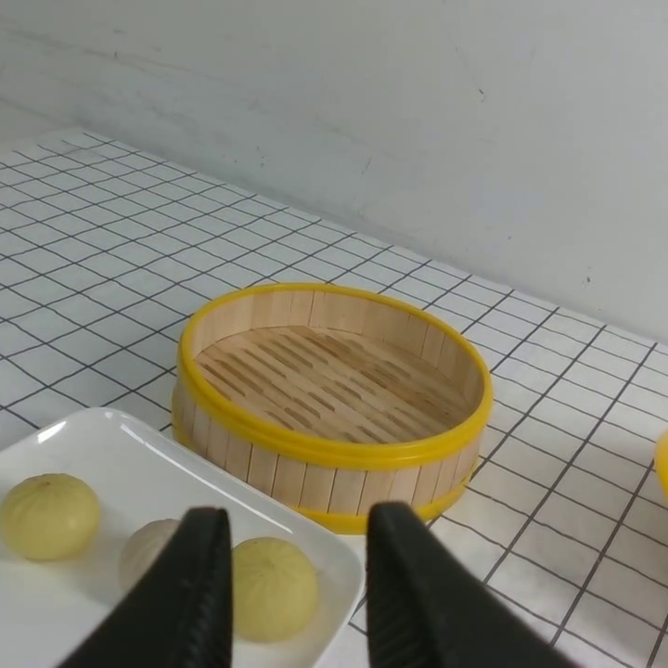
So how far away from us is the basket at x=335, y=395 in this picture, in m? 0.613 m.
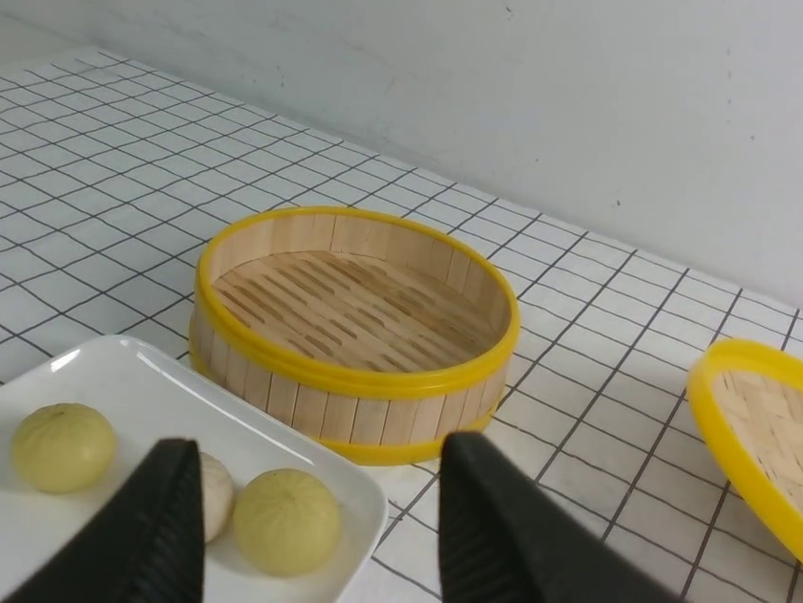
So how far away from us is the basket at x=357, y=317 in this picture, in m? 0.618 m.
